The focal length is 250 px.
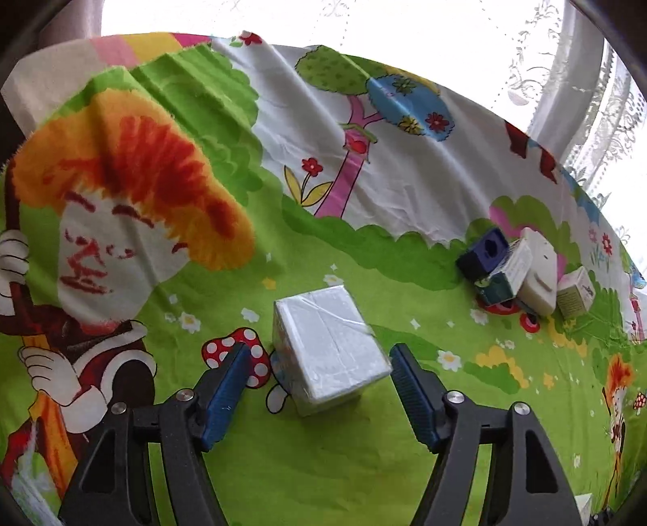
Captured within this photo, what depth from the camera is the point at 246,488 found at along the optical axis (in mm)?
79

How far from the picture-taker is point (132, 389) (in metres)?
0.086

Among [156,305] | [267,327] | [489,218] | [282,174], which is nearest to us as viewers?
[156,305]

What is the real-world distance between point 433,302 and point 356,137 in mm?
152

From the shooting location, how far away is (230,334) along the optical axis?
125 mm

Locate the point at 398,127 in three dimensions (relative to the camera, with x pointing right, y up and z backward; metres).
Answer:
(0.072, 0.140, -0.191)

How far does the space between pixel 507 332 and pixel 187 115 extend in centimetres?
27.4

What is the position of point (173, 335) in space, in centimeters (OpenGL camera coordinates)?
(-7.4, -2.8, -10.9)

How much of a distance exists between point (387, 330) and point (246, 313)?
84 mm

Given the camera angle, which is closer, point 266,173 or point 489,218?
point 266,173

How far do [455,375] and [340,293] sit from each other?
0.097m

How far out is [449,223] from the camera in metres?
0.199

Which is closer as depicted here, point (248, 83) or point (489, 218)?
point (248, 83)

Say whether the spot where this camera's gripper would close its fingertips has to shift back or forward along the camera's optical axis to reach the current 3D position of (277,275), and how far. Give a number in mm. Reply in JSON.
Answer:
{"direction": "forward", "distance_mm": 20}

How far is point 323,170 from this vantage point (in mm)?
178

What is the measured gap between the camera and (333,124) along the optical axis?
0.178 metres

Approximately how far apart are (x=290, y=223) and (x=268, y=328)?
6.9cm

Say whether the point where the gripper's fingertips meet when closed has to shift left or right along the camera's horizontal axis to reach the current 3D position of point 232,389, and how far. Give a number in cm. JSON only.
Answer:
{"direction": "left", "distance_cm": 3.5}

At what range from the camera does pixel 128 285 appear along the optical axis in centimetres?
9.0

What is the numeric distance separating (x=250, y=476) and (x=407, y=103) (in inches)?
12.26

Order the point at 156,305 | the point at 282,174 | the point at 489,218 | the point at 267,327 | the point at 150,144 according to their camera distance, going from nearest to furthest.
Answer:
1. the point at 150,144
2. the point at 156,305
3. the point at 267,327
4. the point at 282,174
5. the point at 489,218

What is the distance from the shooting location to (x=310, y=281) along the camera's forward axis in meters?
0.156

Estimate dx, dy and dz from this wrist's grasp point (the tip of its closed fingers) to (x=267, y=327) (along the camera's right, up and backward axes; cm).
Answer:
(-2.8, 0.9, -0.3)

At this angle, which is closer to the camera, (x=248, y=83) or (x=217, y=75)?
(x=217, y=75)

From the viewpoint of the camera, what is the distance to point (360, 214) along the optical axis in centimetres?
18.2

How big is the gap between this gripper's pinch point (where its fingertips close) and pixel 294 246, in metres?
0.065

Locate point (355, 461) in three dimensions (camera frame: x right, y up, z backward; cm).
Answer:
(1.7, -8.7, -9.6)
